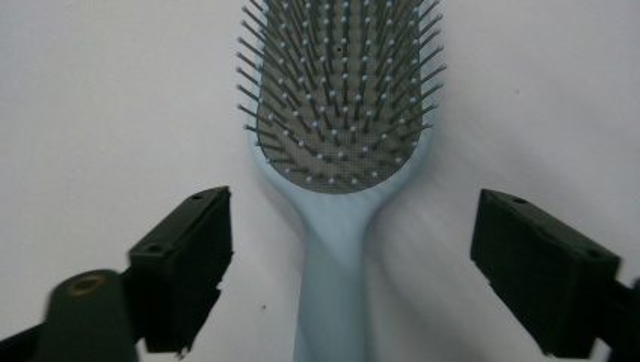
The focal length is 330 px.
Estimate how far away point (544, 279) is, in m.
0.07
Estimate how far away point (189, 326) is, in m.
0.07
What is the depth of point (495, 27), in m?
0.14
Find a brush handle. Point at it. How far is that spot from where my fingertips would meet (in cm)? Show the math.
Where the fingertips would meet: pixel (345, 200), depth ≈ 11.2 cm
Brush handle: pixel (332, 312), depth ≈ 10.9 cm
Forward = object depth − fingertip depth = 10.9 − 11.2 = -0.3 cm
Right of the fingertips ≈ -0.4 cm
Down from the fingertips ≈ 3.8 cm
Total distance = √(forward² + right² + down²) = √((-0.3)² + (-0.4)² + 3.8²) = 3.8 cm
